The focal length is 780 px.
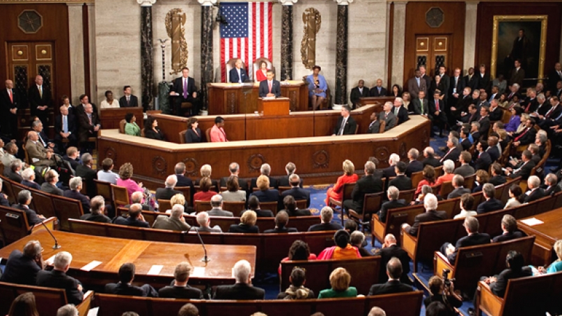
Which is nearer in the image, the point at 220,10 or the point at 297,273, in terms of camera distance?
the point at 297,273

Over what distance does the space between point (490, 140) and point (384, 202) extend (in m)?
3.53

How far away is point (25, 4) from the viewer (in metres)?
16.0

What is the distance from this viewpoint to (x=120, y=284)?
6.40 meters

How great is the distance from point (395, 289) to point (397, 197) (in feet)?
9.18

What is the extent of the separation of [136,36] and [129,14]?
47cm

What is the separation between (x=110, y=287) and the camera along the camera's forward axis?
6.49 meters

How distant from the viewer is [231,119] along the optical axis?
1383 centimetres

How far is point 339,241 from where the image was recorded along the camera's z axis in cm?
746

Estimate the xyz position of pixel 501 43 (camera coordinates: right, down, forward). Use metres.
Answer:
(5.35, -2.79, 18.80)

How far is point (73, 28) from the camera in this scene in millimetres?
16315

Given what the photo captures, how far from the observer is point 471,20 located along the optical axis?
18.4 meters

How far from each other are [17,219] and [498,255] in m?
5.19

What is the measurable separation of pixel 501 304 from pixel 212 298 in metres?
2.58

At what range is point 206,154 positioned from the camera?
41.5 feet

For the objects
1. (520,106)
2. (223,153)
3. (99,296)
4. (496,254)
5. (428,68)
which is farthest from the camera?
(428,68)

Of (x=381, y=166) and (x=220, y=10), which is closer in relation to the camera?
(x=381, y=166)

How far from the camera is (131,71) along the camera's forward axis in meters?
16.5

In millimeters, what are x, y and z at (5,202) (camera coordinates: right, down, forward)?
(-3179, 512, 9184)

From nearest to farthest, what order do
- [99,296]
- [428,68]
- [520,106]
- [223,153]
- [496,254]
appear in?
[99,296] → [496,254] → [223,153] → [520,106] → [428,68]

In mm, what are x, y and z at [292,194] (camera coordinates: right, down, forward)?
(149, 457, 9757)

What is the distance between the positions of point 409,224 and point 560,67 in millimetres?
11413

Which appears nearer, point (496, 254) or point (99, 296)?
point (99, 296)
